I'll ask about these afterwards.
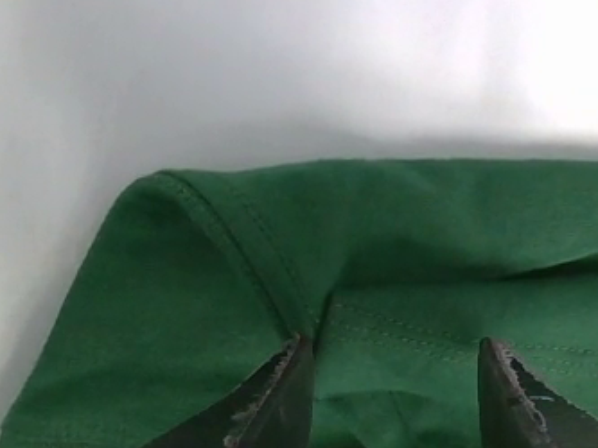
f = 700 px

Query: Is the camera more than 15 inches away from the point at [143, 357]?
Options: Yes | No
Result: No
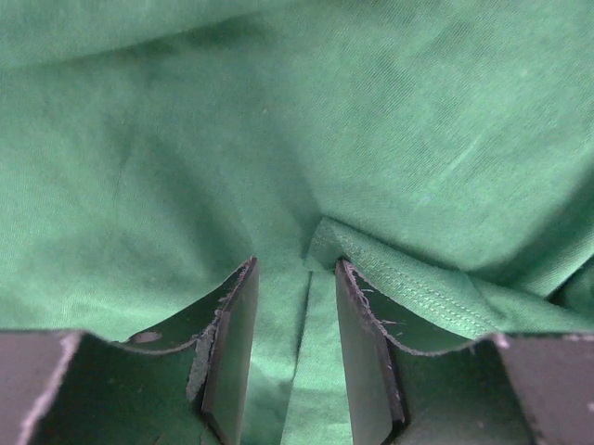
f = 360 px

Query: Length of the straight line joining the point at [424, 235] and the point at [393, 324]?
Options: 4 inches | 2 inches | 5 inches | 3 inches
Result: 3 inches
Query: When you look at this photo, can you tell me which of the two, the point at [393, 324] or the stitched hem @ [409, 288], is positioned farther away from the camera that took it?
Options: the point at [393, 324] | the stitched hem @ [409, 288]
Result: the stitched hem @ [409, 288]
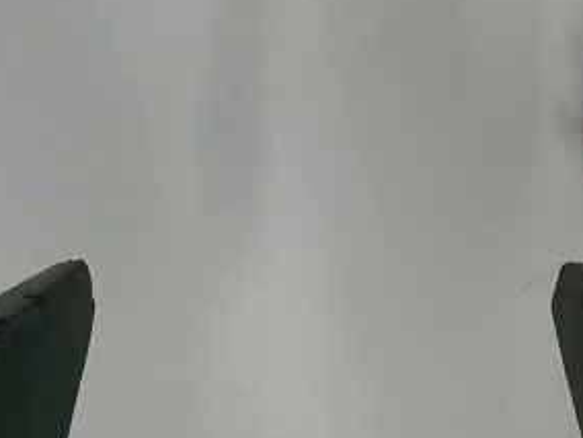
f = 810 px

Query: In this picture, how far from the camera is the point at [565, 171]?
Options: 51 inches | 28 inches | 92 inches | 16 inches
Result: 16 inches
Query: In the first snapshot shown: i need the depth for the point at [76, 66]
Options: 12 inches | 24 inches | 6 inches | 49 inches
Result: 6 inches
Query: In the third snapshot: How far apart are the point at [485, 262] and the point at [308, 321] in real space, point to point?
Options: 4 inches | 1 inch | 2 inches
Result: 4 inches
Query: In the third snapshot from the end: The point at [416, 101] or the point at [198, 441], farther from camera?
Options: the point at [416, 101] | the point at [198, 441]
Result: the point at [416, 101]
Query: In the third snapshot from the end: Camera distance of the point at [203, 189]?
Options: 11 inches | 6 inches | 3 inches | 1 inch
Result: 6 inches
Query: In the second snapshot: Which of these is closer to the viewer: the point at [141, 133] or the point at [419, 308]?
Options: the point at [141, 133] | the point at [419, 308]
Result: the point at [141, 133]
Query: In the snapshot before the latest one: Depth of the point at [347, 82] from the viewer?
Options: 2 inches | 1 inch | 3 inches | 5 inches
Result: 5 inches
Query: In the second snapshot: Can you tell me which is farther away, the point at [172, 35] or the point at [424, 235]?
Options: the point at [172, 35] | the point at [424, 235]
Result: the point at [424, 235]
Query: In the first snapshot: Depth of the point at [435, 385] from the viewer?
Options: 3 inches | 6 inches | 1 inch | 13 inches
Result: 6 inches
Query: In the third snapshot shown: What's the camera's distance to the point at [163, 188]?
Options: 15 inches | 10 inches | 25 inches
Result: 15 inches
